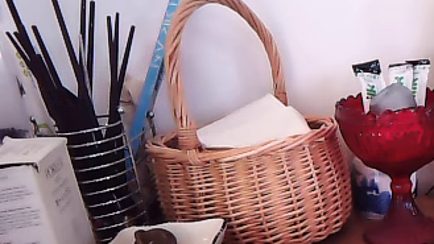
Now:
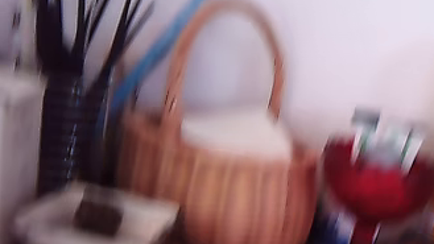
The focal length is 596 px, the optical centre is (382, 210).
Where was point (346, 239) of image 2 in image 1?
[387, 195]
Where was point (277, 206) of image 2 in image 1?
[311, 183]
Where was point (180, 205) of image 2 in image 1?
[223, 213]
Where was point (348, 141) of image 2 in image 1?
[357, 96]
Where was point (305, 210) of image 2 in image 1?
[338, 180]
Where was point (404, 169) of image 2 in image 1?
[419, 104]
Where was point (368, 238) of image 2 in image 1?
[407, 187]
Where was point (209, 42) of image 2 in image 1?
[198, 48]
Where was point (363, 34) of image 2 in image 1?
out of view
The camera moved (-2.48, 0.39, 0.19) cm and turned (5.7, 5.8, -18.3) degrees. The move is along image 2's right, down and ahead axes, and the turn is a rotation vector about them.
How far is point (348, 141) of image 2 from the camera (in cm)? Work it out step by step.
Same point in image 1: (357, 96)
Lens distortion: small
Without the rotation = (357, 96) rotated by (-5.7, -5.8, 18.3) degrees = (325, 143)
Parallax in x = 325 - 348 = -23 px
Pixels from centre = 325 - 382 = -57 px
Depth = (focal length * move right - pixels from centre * move ahead) / parallax = (596 * (-2.48) - (-57) * 0.19) / (-23) = (-1478.08 - (-10.83)) / (-23) = -1467.25 / (-23) = 63.8 cm
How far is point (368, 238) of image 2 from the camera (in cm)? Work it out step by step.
Same point in image 1: (407, 187)
Lens distortion: small
Without the rotation = (407, 187) rotated by (-5.7, -5.8, 18.3) degrees = (344, 245)
Parallax in x = 344 - 368 = -24 px
Pixels from centre = 344 - 382 = -38 px
Depth = (focal length * move right - pixels from centre * move ahead) / parallax = (596 * (-2.48) - (-38) * 0.19) / (-24) = (-1478.08 - (-7.22)) / (-24) = -1470.86 / (-24) = 61.3 cm
